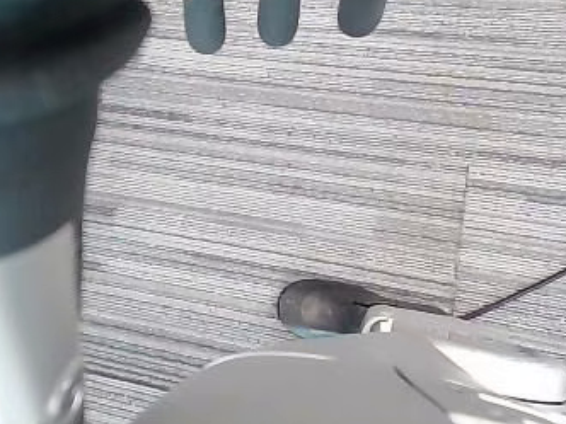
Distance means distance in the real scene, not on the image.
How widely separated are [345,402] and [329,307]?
0.430 meters

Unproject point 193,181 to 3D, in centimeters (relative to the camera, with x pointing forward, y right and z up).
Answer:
(57.0, -9.5, 3.3)

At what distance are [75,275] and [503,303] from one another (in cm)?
53.7

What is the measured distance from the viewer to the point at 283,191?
1.865 ft

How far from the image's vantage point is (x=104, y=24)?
5.6cm

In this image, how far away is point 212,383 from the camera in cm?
11.3

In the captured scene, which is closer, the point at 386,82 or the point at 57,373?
the point at 57,373

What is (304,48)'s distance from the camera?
1.941 feet

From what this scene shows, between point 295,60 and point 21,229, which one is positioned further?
point 295,60

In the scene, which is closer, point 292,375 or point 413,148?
point 292,375

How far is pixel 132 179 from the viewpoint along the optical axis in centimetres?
57.1

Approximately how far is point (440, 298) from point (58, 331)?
0.520 m

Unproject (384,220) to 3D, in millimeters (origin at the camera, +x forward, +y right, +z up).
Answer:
(564, 97, -8)

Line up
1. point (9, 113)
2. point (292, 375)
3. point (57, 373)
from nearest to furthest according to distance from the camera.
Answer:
point (9, 113), point (57, 373), point (292, 375)

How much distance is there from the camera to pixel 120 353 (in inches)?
21.54

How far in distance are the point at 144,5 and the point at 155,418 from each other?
0.239 feet

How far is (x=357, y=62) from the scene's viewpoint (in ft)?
1.930

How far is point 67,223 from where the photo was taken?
6.5cm

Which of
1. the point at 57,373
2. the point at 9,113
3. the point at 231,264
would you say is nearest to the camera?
the point at 9,113

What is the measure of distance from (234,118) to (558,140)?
31.1 centimetres

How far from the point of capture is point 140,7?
0.204ft

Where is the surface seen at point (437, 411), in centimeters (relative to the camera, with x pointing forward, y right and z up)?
(11.8, 3.0, -4.0)

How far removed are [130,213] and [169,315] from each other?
4.58 inches
